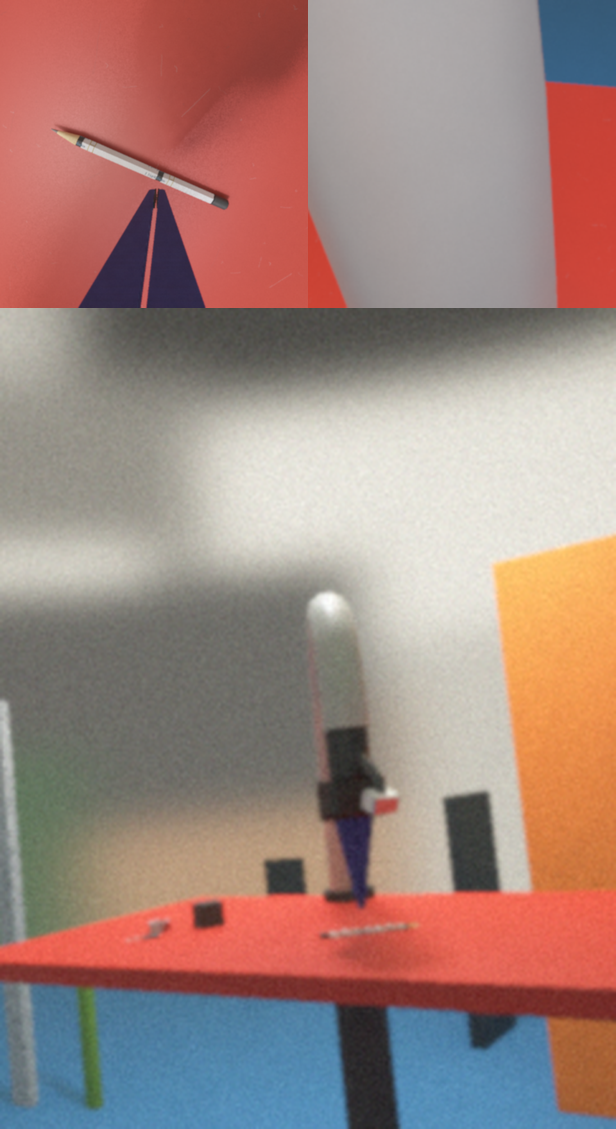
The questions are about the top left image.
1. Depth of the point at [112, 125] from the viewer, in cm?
17.1 centimetres.
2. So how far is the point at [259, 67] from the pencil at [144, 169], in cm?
10.0 centimetres.
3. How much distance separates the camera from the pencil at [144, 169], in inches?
6.9 inches.
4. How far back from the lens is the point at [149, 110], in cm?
16.5 centimetres.
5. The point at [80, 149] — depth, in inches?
7.1 inches.
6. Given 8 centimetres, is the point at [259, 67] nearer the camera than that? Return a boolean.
False
